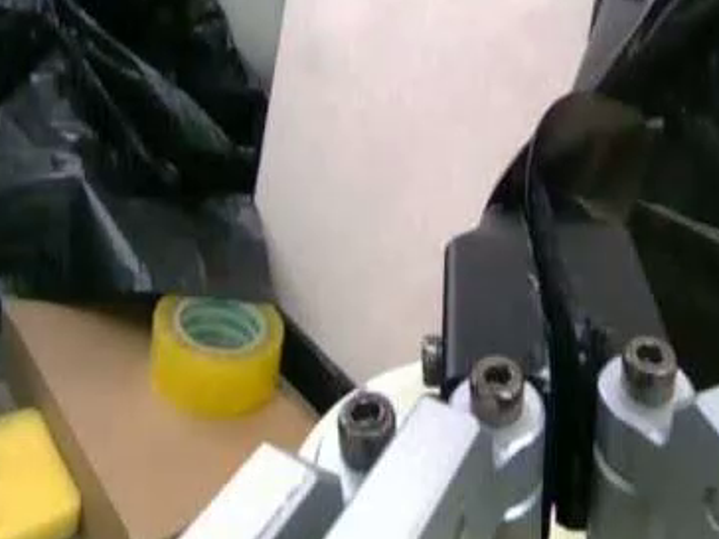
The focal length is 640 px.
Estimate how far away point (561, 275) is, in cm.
11.0
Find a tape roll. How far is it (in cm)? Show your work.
Position in the image: (216, 348)
Edge pixels: (153, 354), (279, 361)
Size in pixels = sqrt((279 - 153)^2 + (361 - 354)^2) = 126 px
Real size ≈ 11.3 cm
Depth = focal length * real size / size in pixels = 640 * 11.3 / 126 = 57.4 cm
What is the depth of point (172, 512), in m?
0.490
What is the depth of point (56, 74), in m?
0.776
